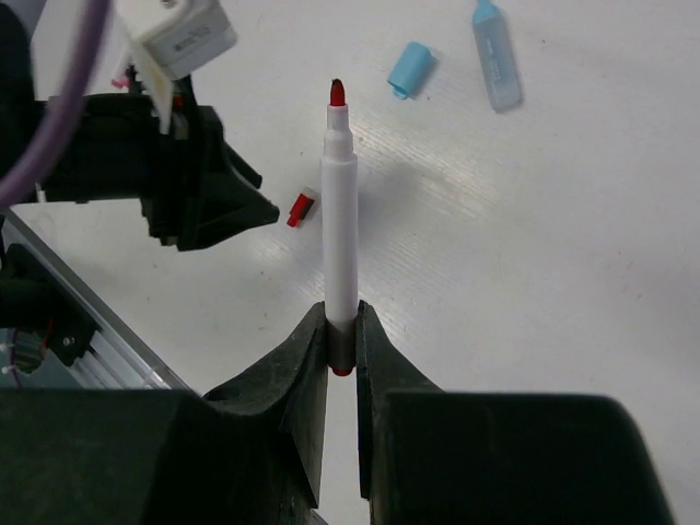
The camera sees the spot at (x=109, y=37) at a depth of 0.542 meters.
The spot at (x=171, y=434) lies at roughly 0.032 meters from the camera.
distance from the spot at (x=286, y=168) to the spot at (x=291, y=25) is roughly 0.149 meters
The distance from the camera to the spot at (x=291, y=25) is 0.437 meters.
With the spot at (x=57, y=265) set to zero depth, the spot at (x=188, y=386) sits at -0.090 meters.
